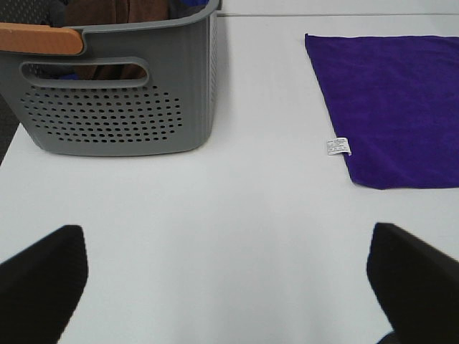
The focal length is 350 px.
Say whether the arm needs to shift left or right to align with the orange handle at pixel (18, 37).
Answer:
left
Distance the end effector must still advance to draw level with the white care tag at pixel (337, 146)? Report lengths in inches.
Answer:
about 13.3 inches
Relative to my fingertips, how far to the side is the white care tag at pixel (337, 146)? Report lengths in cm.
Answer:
right by 14.9 centimetres
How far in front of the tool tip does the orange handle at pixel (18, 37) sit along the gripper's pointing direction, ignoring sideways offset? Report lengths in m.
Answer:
about 0.215 metres
